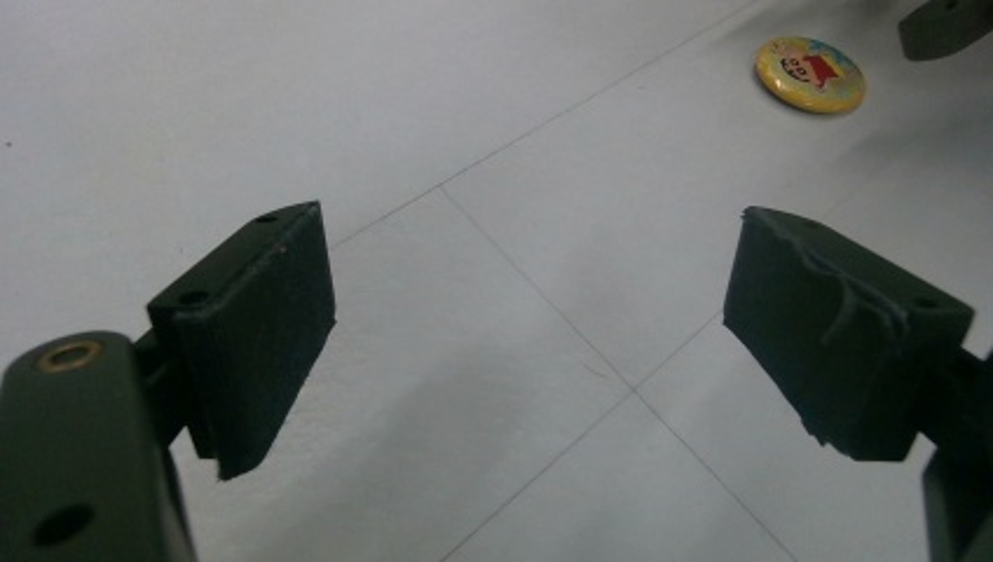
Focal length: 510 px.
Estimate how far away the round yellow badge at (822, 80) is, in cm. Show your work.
True span: about 4.2 cm
Edges: (760, 55), (862, 96)
Span in the image = sqrt((862 - 760)^2 + (96 - 55)^2) = 110 px
Depth = focal length * true span / span in the image = 510 * 4.2 / 110 = 19.5 cm
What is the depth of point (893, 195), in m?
0.181
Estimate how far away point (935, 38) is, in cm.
15.4
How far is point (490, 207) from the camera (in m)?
0.171
